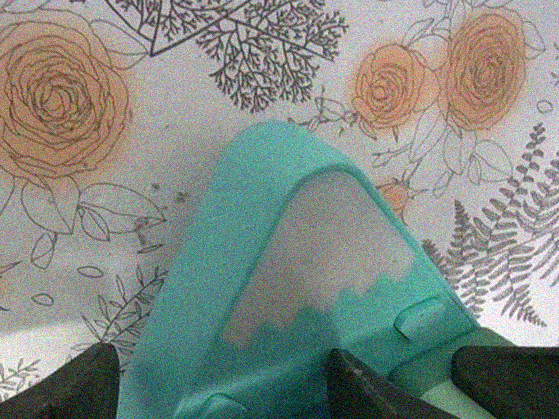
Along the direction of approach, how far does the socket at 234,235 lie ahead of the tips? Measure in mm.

approximately 10 mm

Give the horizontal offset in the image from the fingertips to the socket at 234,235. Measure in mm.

right by 3 mm

